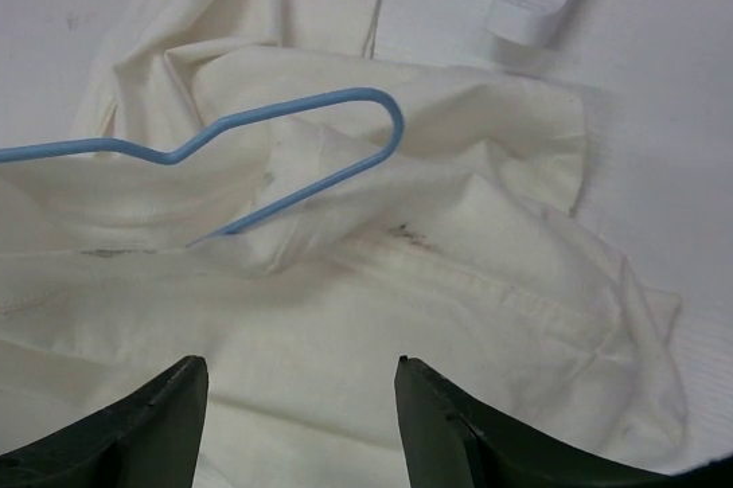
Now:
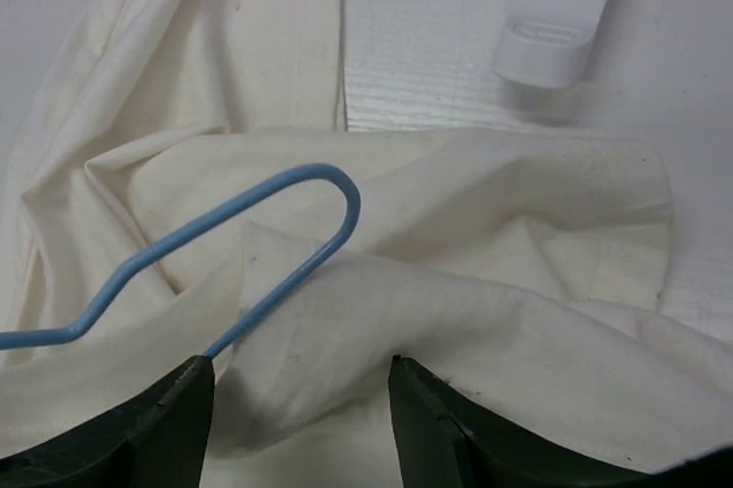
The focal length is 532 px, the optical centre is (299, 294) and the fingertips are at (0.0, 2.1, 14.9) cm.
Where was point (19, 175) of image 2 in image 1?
[111, 52]
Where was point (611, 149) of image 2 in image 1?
[551, 91]
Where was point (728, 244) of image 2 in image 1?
[625, 180]
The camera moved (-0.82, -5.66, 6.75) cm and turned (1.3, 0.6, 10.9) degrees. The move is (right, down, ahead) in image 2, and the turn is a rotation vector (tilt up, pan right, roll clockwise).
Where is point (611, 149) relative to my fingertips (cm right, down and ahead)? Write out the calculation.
Same point in image 1: (551, 91)
Lens distortion: small
Without the rotation = (551, 91) rotated by (-1.3, -0.6, -10.9) degrees = (501, 63)
Disparity in x = 501 - 611 = -110 px
Pixels from centre = 501 - 299 = 202 px
Depth = (focal length · move right - pixels from centre · move ahead) / disparity = (532 · (-0.82) - 202 · 6.75) / (-110) = (-436.24 - 1363.5) / (-110) = -1799.74 / (-110) = 16.4 cm
Right of the camera = (x - centre x) · depth / focal length = (611 - 299) · 16.4 / 532 = 9.6 cm
Down from the camera = (y - centre y) · depth / focal length = (149 - 294) · 16.4 / 532 = -4.5 cm
From the fingertips = (right, down, depth) - fingertips = (9.6, -4.5, 16.4) - (0.0, 2.1, 14.9) = (9.6, -6.6, 1.5) cm
Between the fingers? no
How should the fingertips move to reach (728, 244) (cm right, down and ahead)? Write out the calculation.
Same point in image 1: (625, 180)
Lens distortion: small
Without the rotation = (625, 180) rotated by (-1.3, -0.6, -10.9) degrees = (590, 135)
Disparity in x = 590 - 728 = -138 px
Pixels from centre = 590 - 299 = 291 px
Depth = (focal length · move right - pixels from centre · move ahead) / disparity = (532 · (-0.82) - 291 · 6.75) / (-138) = (-436.24 - 1964.25) / (-138) = -2400.49 / (-138) = 17.4 cm
Right of the camera ≈ 14.3 cm
Down from the camera ≈ -1.7 cm
From the fingertips = (right, down, depth) - fingertips = (14.3, -1.7, 17.4) - (0.0, 2.1, 14.9) = (14.3, -3.8, 2.5) cm
Between the fingers? no
